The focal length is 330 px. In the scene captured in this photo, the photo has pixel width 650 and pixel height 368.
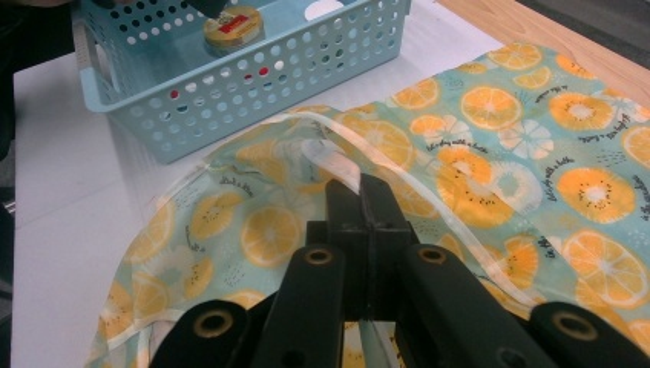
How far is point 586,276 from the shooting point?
0.703 feet

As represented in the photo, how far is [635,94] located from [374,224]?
37.8 cm

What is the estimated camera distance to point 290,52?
280 millimetres

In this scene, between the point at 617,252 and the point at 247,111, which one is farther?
the point at 247,111

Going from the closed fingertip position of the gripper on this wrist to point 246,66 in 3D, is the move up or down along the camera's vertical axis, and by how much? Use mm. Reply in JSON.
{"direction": "up", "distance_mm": 101}

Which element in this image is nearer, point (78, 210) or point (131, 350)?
point (131, 350)

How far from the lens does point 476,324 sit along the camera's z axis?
54mm

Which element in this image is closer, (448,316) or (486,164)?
(448,316)

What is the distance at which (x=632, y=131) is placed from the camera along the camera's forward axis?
260 millimetres

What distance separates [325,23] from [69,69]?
350 mm

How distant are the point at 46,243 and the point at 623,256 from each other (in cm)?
43.8

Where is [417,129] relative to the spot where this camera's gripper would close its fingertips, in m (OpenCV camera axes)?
(0.074, -0.054, 0.184)

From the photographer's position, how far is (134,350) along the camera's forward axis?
0.717ft

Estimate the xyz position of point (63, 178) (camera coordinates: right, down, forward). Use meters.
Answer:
(-0.252, -0.005, 0.319)

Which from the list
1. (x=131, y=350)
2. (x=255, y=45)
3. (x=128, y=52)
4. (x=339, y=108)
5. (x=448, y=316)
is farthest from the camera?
(x=128, y=52)

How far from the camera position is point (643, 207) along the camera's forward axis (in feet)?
0.759

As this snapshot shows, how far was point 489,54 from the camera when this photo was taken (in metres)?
0.329

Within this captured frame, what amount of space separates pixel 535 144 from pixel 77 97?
1.572 ft

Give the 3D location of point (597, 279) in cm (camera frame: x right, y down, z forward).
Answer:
(17.5, 6.2, 21.2)

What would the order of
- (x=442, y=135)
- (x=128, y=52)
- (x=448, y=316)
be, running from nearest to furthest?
(x=448, y=316) → (x=442, y=135) → (x=128, y=52)

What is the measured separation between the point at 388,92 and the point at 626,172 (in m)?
0.198

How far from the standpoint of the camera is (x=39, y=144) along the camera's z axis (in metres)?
0.348

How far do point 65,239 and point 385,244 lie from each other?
31.1cm

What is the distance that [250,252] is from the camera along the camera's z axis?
23.1 cm

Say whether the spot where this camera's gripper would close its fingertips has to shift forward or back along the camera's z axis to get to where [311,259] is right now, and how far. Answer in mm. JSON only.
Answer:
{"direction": "back", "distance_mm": 38}

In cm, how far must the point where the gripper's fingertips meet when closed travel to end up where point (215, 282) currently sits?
15.6

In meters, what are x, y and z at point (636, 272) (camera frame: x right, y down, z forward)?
(0.200, 0.057, 0.212)
